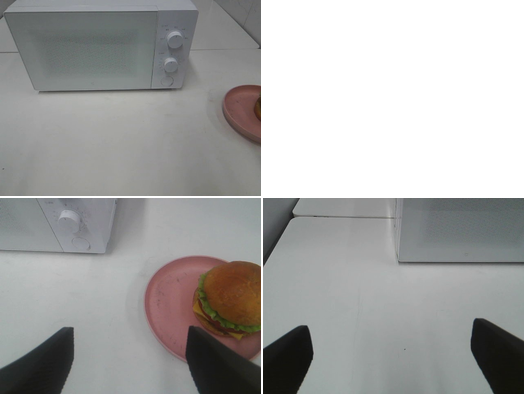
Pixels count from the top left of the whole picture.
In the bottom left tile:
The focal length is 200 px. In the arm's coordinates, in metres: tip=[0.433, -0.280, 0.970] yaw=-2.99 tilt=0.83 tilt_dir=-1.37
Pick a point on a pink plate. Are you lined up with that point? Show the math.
Pink plate: at (171, 300)
Going straight down, the gripper lands at: (135, 371)
Error right in the picture ≈ 0.070 m
Error up in the picture ≈ 0.123 m
Picture right, in the arm's axes = (cos(yaw), sin(yaw)) = (cos(-2.99), sin(-2.99)) = (-0.989, -0.151)
Picture up, in the arm's axes = (-sin(yaw), cos(yaw)) = (0.151, -0.989)
Move = error right · picture right + error up · picture up = 0.070 · (-0.989, -0.151) + 0.123 · (0.151, -0.989) = (-0.051, -0.132) m
New position = tip + move = (0.433, -0.280) + (-0.051, -0.132) = (0.382, -0.412) m
Length of the move = √((-0.051)² + (-0.132)²) = 0.142 m
Lined up (within 0.02 m)? 0.142 ≥ 0.02, so no
